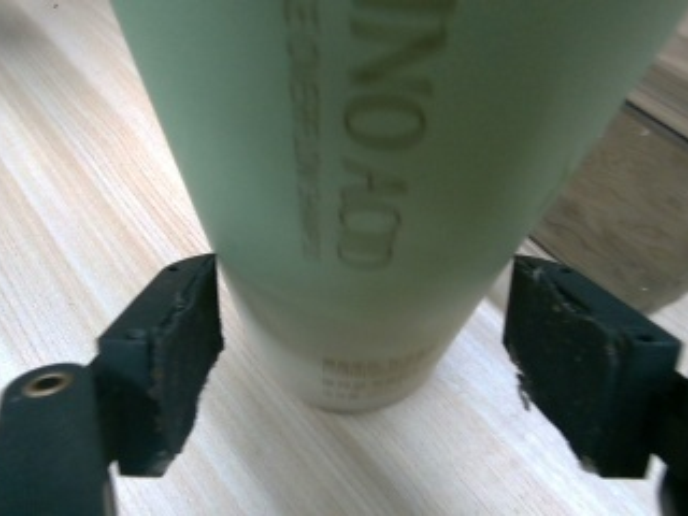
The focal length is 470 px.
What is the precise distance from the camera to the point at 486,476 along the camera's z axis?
0.16m

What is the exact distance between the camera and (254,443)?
160mm

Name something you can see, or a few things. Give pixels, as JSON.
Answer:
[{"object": "bottle", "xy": [383, 162]}]

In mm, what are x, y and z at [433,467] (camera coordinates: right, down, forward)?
(30, 71, 158)

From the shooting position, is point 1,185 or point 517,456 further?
point 1,185

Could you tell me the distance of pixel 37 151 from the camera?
221 mm

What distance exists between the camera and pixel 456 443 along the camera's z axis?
16.3 centimetres

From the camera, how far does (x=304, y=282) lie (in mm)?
73

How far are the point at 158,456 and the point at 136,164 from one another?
184 millimetres

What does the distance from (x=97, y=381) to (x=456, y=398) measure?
0.13 meters

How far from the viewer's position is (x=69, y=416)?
0.184 ft

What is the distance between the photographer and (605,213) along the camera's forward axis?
164 millimetres

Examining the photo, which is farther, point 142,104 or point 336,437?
point 142,104

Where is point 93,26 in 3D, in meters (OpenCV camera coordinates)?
(-0.150, -0.139, 0.272)

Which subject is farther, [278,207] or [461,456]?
[461,456]

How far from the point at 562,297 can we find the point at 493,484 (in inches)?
4.01

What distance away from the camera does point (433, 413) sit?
167 millimetres

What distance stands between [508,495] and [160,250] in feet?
0.53
